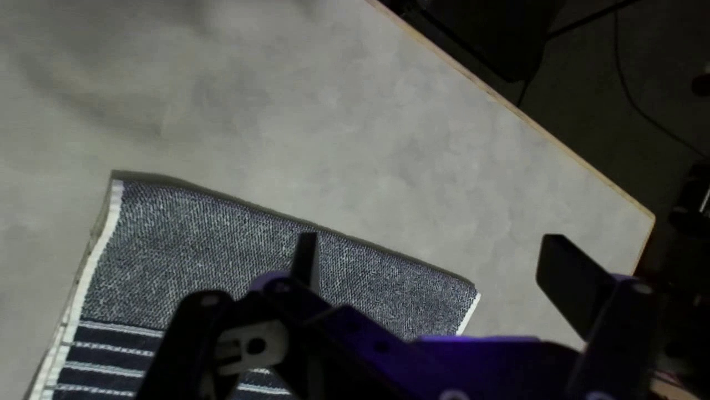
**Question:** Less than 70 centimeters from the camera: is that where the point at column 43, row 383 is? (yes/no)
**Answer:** yes

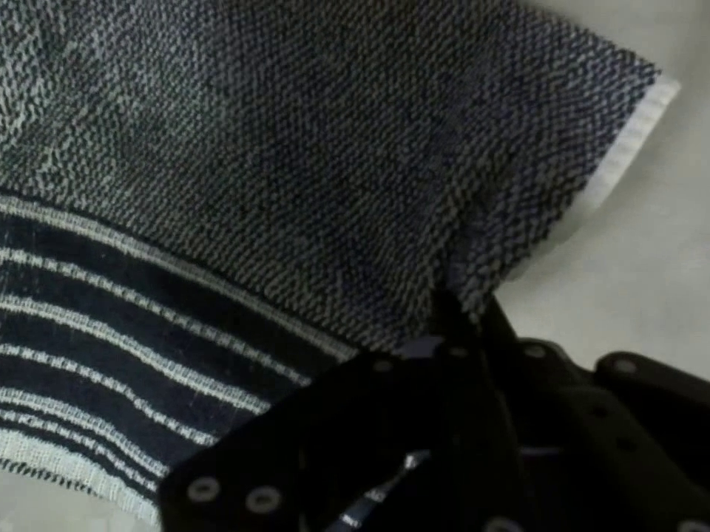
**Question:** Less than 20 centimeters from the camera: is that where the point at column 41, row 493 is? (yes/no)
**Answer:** no

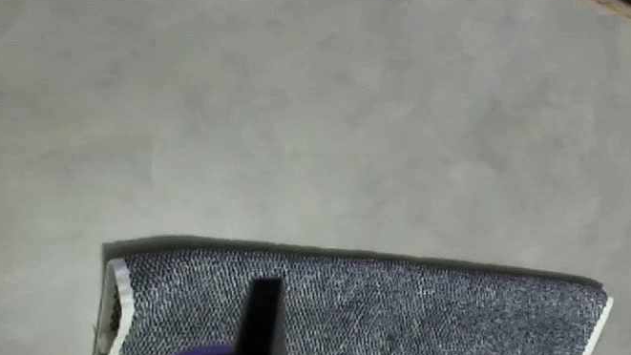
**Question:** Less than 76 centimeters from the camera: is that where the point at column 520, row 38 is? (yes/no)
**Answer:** yes

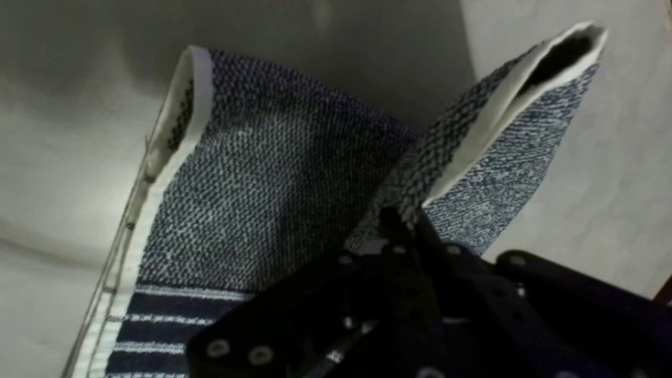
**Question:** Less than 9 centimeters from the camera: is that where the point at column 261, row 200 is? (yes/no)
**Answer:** no

